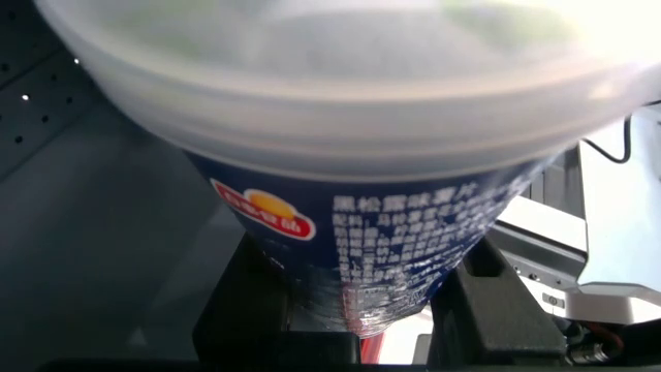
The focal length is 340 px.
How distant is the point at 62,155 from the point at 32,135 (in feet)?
0.08

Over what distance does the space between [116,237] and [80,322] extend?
6.5 centimetres

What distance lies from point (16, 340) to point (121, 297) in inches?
2.33

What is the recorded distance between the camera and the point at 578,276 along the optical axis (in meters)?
0.43

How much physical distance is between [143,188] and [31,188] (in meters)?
0.08

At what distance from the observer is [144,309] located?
0.24 metres

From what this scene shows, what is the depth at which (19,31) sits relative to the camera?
0.24m

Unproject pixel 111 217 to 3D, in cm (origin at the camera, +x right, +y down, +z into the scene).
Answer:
(-17.7, 2.2, 27.1)

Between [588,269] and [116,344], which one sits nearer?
[116,344]

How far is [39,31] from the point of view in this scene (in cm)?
24.8

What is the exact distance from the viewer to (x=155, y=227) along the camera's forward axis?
277mm

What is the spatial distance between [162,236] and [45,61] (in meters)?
0.16

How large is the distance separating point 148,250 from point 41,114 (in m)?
0.14

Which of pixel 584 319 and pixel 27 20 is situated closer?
pixel 27 20

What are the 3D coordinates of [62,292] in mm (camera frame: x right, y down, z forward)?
(-190, 73, 237)

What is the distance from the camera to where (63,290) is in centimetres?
23.8

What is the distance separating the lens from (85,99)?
30.0 cm

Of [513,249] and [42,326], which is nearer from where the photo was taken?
[42,326]

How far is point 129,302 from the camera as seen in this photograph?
0.24m

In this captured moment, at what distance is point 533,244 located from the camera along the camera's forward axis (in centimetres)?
42.7

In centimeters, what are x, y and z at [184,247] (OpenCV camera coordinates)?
(-11.7, 4.6, 27.0)
